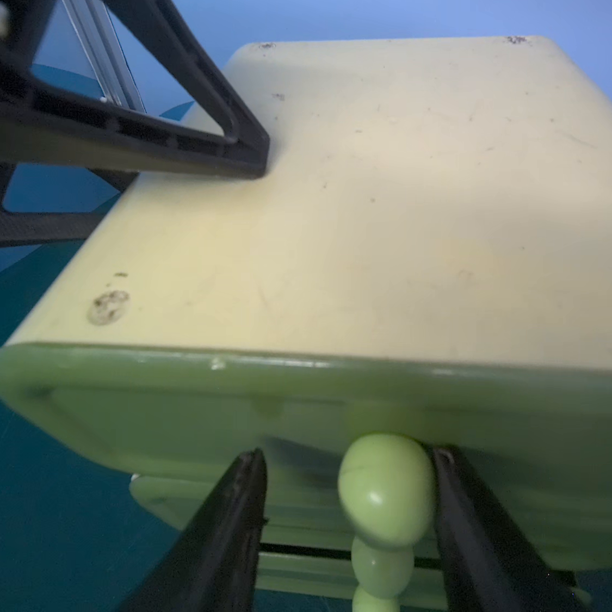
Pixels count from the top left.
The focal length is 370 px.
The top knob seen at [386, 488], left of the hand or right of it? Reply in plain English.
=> To reach the top knob seen at [386, 488], the hand has to go right.
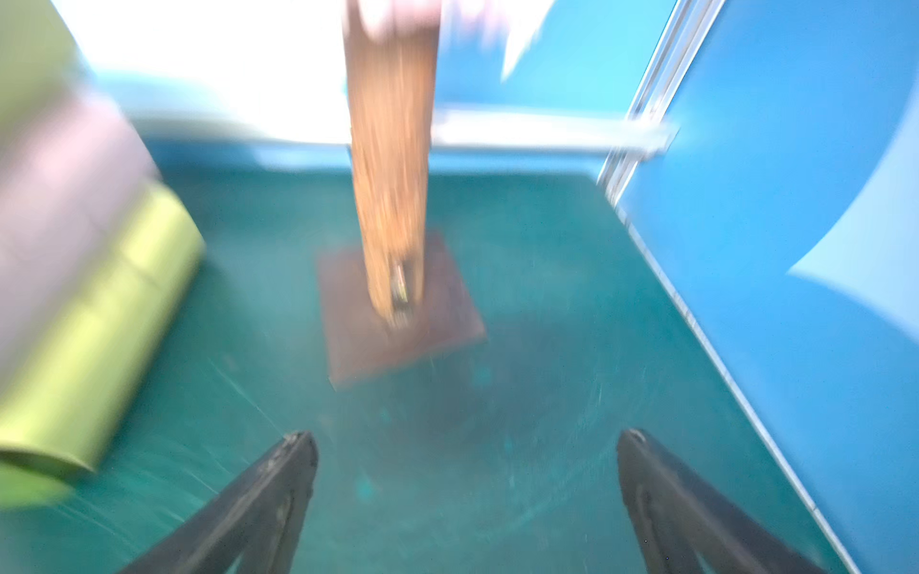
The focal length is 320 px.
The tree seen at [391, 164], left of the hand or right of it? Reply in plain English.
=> To reach the tree seen at [391, 164], the hand has to go left.
